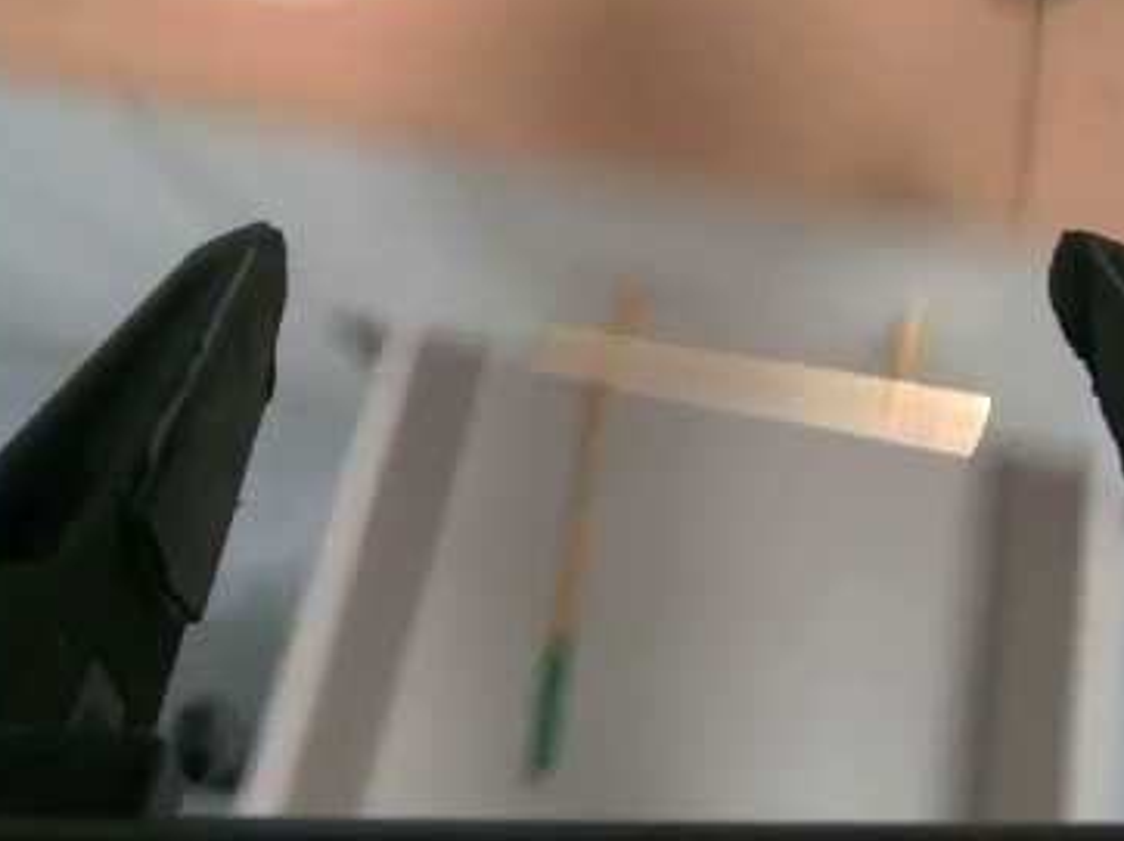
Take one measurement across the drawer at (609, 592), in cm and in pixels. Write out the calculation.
True span: about 37.2 cm
Edge pixels: (318, 571), (1123, 630)
Span in the image = sqrt((1123 - 318)^2 + (630 - 571)^2) = 807 px
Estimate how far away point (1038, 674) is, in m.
0.495
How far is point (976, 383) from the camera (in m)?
0.322
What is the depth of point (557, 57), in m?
0.227
